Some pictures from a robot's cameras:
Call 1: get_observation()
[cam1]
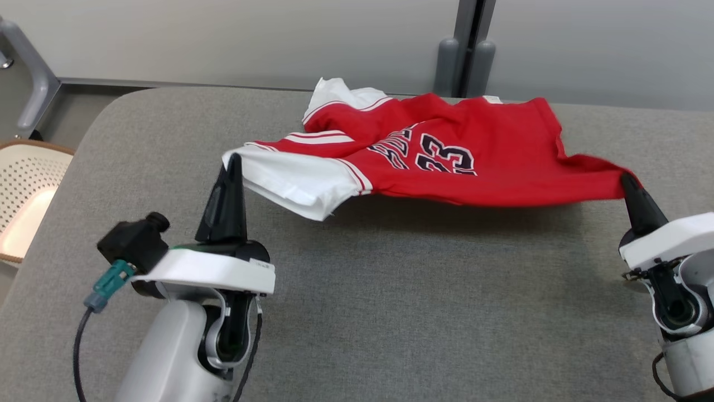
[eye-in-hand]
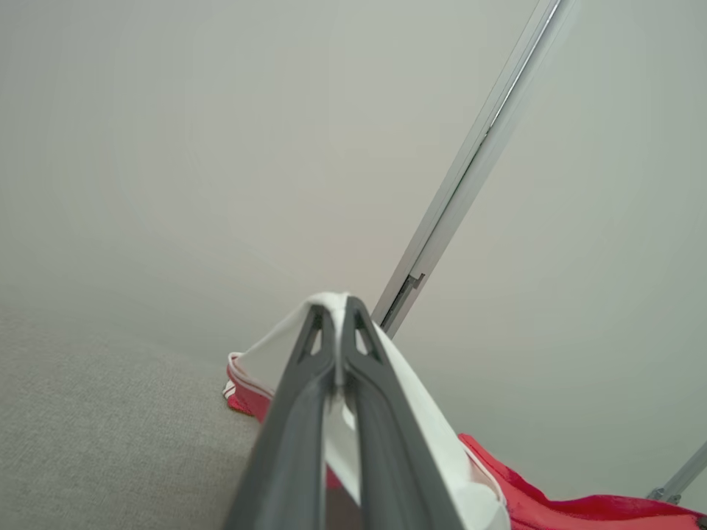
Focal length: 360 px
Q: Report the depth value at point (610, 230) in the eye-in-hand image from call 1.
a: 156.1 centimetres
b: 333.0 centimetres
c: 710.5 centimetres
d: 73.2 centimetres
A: d
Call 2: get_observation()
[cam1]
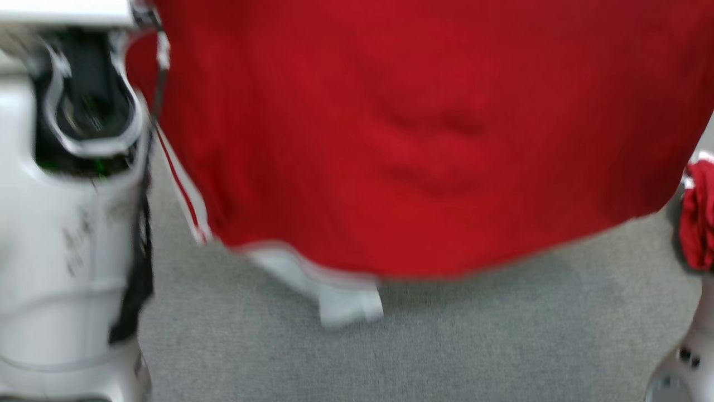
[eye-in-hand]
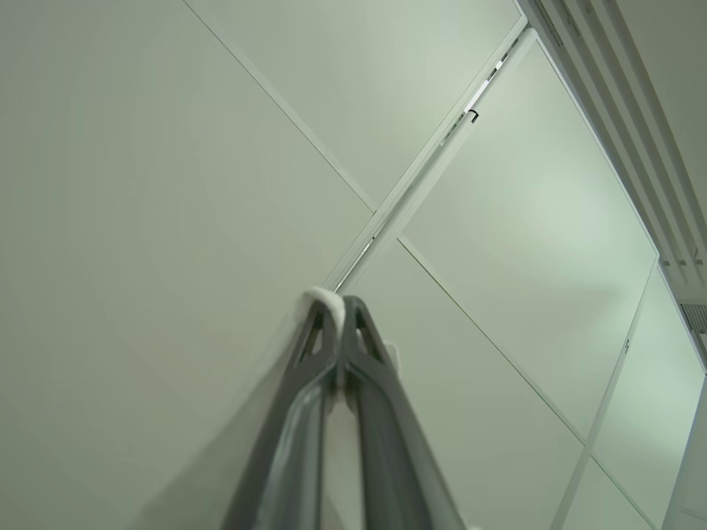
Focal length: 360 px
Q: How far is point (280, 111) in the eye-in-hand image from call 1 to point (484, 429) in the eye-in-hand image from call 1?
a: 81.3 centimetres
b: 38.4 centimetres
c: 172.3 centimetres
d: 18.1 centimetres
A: a
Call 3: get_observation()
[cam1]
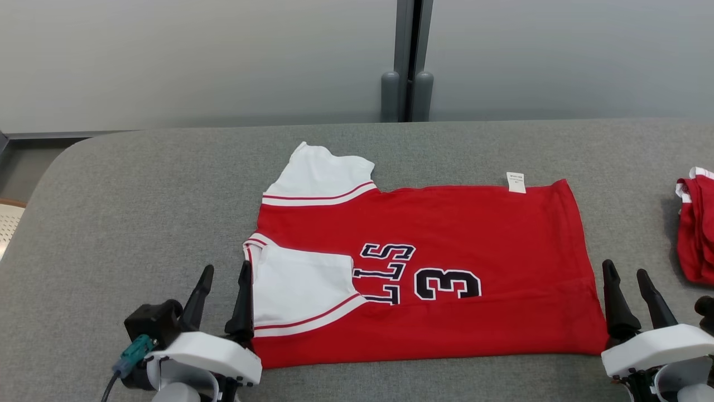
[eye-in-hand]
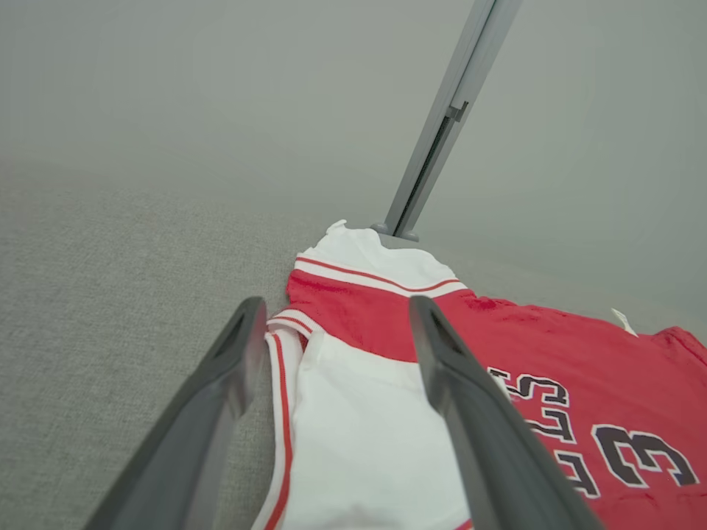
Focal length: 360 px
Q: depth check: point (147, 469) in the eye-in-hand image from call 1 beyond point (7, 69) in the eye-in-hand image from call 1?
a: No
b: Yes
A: a
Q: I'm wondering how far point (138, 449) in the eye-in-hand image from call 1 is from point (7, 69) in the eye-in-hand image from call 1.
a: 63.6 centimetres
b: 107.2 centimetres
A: a
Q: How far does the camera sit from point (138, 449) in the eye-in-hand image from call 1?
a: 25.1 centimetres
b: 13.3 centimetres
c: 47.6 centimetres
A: a
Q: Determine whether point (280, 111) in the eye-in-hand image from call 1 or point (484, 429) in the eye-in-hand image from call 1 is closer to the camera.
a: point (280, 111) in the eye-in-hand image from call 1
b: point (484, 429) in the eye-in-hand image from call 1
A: a
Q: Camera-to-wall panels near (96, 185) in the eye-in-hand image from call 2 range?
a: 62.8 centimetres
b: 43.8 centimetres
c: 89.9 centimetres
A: b
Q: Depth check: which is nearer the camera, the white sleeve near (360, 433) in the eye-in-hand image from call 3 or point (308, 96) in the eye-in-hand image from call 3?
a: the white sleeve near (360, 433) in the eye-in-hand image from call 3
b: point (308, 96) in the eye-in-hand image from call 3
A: a
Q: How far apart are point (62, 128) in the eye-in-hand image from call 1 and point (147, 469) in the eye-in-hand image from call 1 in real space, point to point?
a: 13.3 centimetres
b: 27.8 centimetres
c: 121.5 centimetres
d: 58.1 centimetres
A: d
